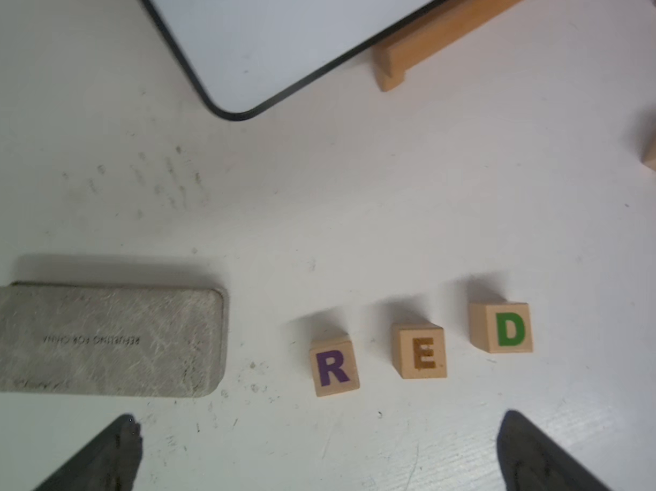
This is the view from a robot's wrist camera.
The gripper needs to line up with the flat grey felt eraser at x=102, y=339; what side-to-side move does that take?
14.5 centimeters left
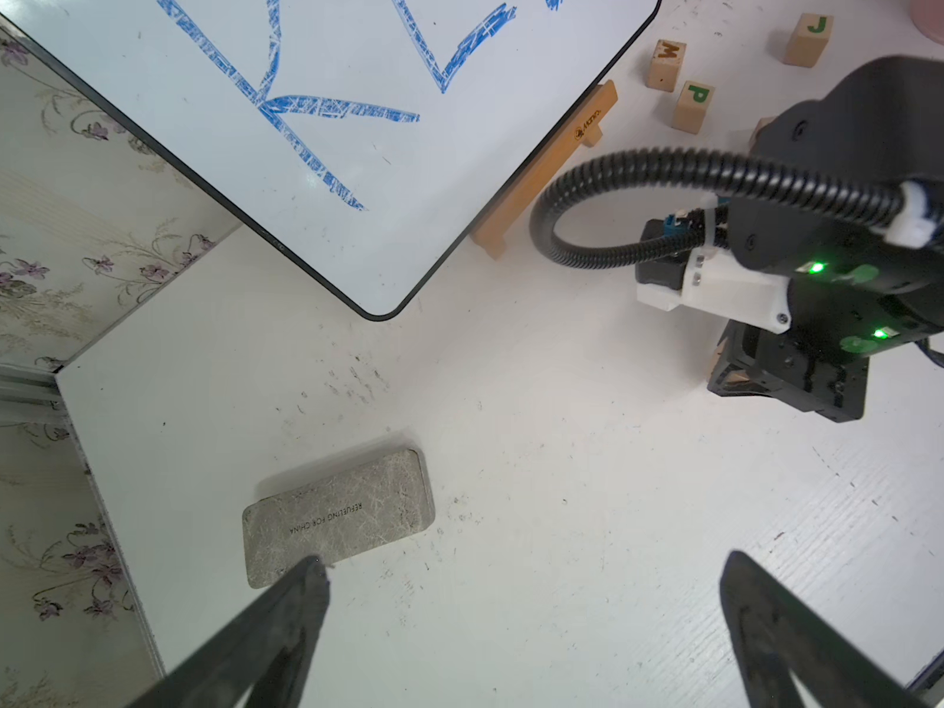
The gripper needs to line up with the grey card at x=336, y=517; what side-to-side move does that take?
16.1 centimeters left
